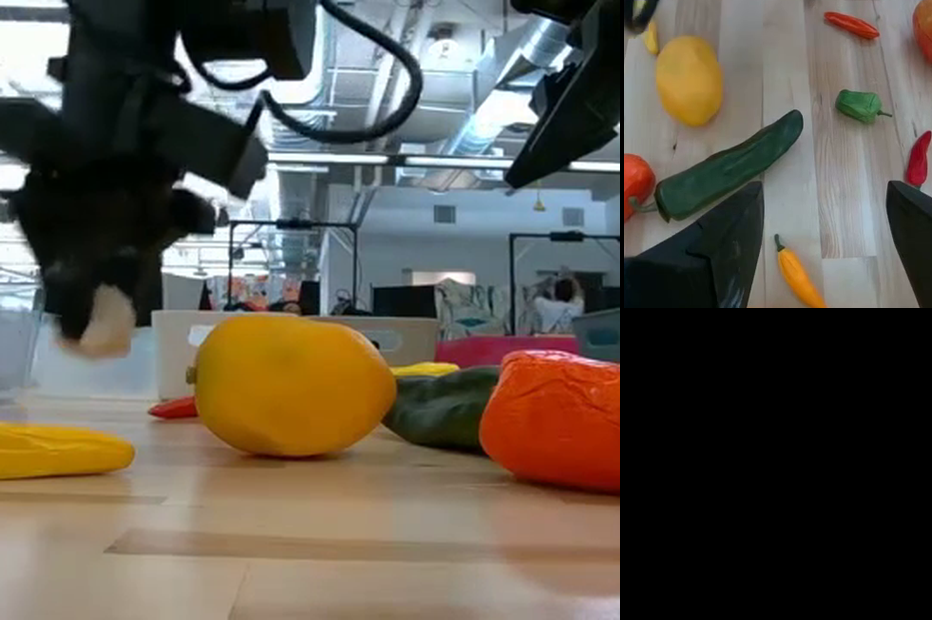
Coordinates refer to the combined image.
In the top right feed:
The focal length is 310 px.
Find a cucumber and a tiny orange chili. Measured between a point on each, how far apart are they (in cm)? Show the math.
Cucumber: pixel (728, 169), depth ≈ 23.1 cm
Tiny orange chili: pixel (800, 277), depth ≈ 22.2 cm
Gap in the image plane ≈ 9.4 cm
Depth gap = 23.1 - 22.2 = 0.9 cm
Total distance = √(gap in the image plane² + depth gap²) = √(9.4² + 0.9²) = 9.4 cm
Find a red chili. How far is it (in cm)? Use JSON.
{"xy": [919, 157], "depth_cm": 26.3}
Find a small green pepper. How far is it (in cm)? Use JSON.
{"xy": [859, 106], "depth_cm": 26.4}
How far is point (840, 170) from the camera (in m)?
0.265
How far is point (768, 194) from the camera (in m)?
0.255
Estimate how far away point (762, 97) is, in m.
0.287
